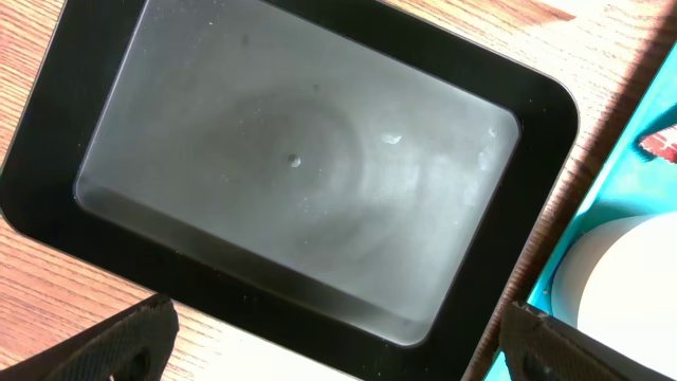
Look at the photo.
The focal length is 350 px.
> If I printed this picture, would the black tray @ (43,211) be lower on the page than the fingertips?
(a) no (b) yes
(a) no
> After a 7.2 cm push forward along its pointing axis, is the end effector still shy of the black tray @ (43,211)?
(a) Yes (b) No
(a) Yes
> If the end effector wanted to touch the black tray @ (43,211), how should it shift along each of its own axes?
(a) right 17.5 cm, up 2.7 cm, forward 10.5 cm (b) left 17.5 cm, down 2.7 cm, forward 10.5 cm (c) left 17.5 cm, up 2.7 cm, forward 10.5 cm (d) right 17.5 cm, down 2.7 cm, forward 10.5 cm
(b) left 17.5 cm, down 2.7 cm, forward 10.5 cm
